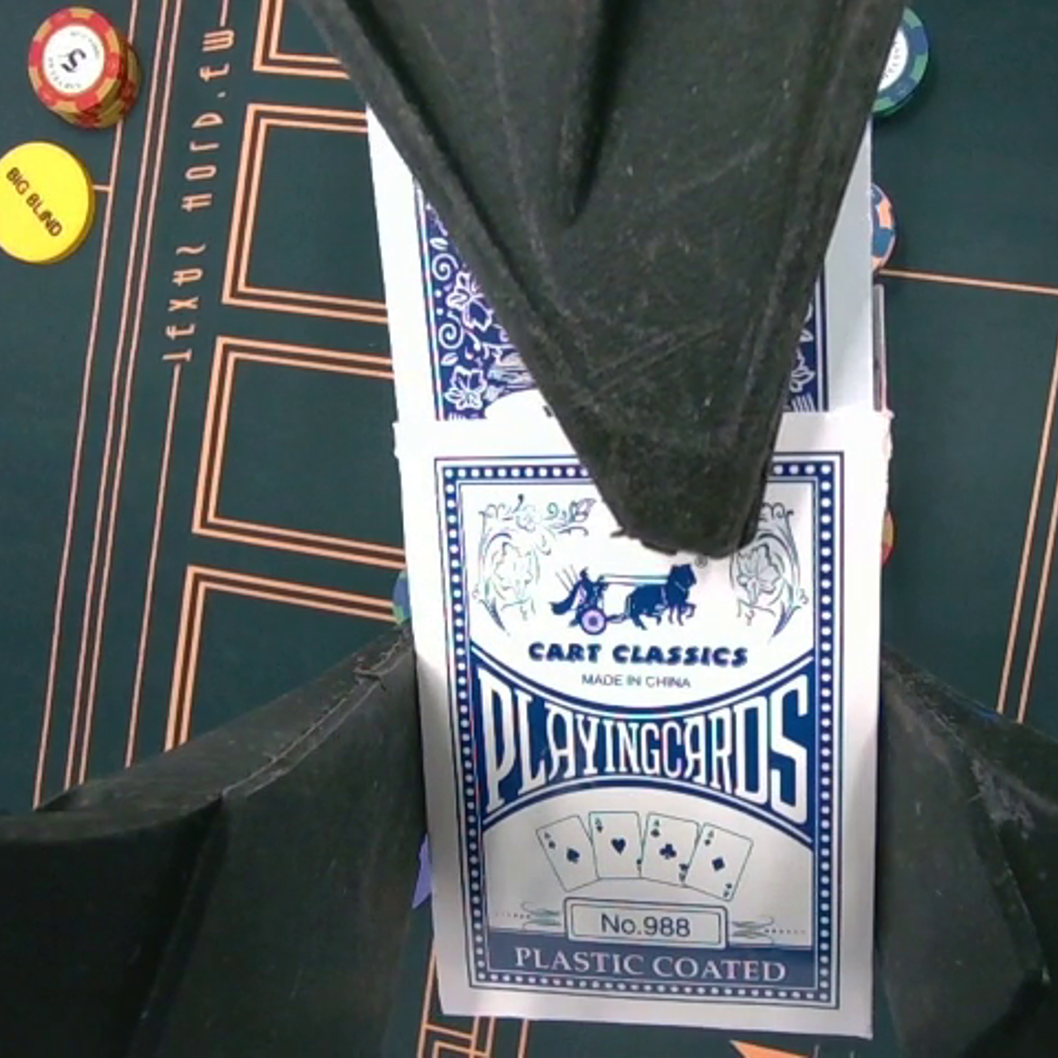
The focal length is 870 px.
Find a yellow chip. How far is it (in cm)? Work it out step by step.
Location: (38, 199)
Edge pixels: (39, 142), (39, 263)
Size in the image = 263 - 142 = 121 px
True size ~ 4.9 cm
Depth = focal length * true size / size in the image = 870 * 4.9 / 121 = 35.2 cm
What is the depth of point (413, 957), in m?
0.110
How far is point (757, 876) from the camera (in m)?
0.115
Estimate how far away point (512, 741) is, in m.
0.119
